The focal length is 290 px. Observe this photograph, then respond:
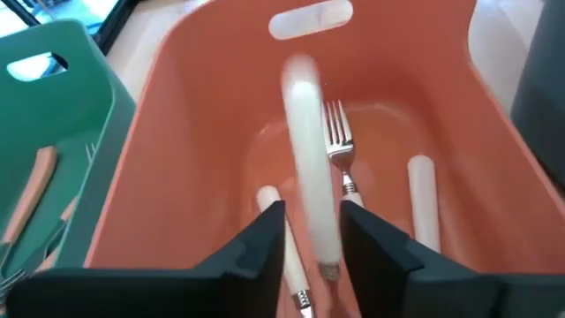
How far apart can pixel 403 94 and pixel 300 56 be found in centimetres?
9.2

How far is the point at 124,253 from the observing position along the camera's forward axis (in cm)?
11.9

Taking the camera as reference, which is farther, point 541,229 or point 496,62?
point 496,62

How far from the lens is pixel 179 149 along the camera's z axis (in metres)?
0.174

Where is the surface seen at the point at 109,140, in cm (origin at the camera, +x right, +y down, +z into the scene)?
(-13.8, -1.7, 22.3)

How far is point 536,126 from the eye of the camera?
18.9 centimetres

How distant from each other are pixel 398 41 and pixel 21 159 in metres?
0.405

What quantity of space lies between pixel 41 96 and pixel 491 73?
43.6cm

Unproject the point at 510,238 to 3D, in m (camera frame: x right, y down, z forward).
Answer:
(0.115, 0.039, 0.144)

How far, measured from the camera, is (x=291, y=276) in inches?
7.59

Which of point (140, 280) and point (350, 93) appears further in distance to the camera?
point (350, 93)

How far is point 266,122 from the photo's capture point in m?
0.266

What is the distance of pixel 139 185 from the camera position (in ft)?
0.446

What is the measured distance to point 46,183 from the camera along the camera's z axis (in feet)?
1.001

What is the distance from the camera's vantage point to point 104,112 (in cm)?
31.0

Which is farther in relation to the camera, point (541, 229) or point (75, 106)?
point (75, 106)

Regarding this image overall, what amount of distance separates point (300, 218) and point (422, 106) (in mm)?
132
